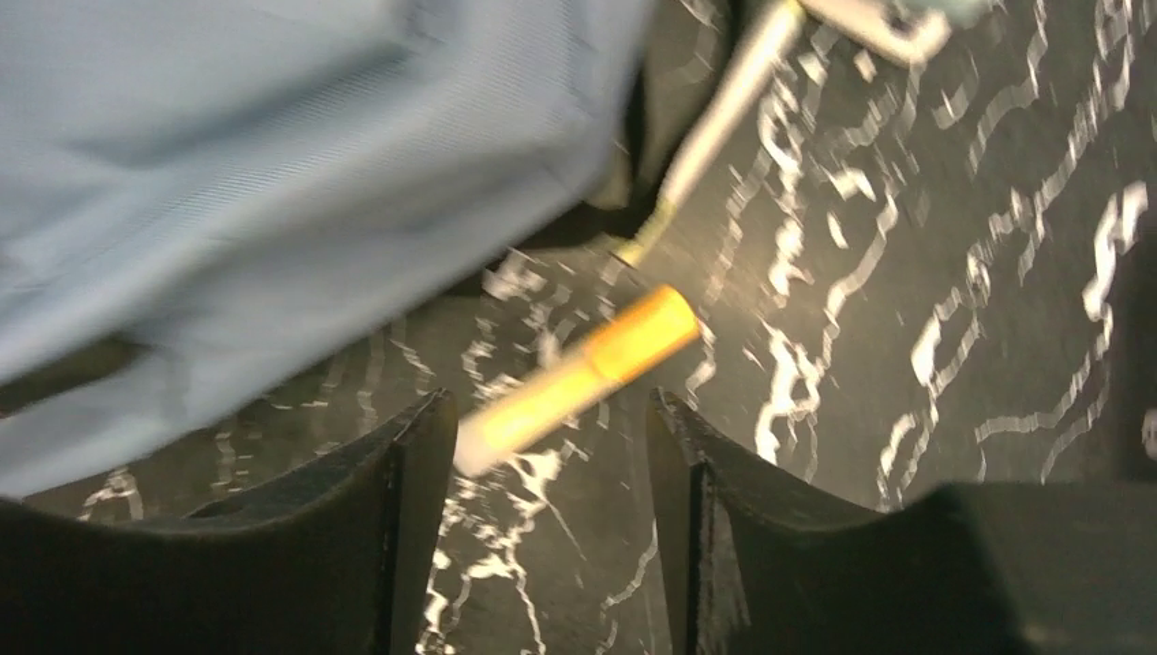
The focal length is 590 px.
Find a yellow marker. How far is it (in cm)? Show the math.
Pixel: (652, 328)
Edge pixels: (556, 362), (586, 407)
Span in pixels = √((586 - 556)² + (407 - 362)²) = 54 px
Real span ≈ 2.2 cm
Depth = focal length × real span / span in pixels = 590 × 2.2 / 54 = 24.0 cm
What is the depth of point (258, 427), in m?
0.269
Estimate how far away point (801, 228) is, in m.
0.248
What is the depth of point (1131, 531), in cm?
3.2
